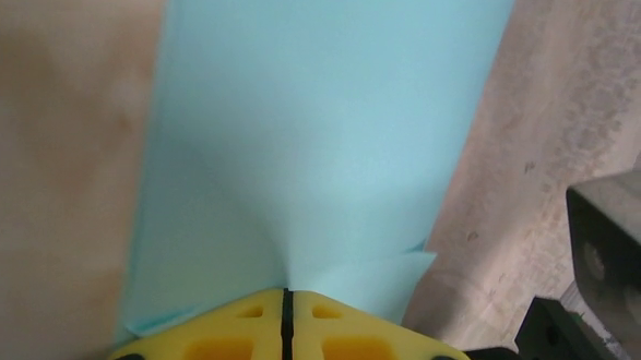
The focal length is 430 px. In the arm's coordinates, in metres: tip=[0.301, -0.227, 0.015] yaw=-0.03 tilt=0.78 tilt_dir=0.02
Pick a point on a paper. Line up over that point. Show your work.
Paper: pixel (336, 19)
Where the gripper would land: (279, 304)
Offset right in the image ≈ 0.012 m
Offset up in the image ≈ 0.060 m
Image right, in the arm's axes = (cos(yaw), sin(yaw)) = (cos(-0.03), sin(-0.03)) = (1.000, -0.030)
Image up, in the arm's axes = (-sin(yaw), cos(yaw)) = (0.030, 1.000)
Move = offset right · image right + offset up · image up = 0.012 · (1.000, -0.030) + 0.060 · (0.030, 1.000) = (0.014, 0.060) m
Target = tip + move = (0.301, -0.227) + (0.014, 0.060) = (0.315, -0.167) m
Distance to move = √(0.014² + 0.060²) = 0.062 m
Lined up before moving (within 0.02 m)? 0.062 ≥ 0.02, so no
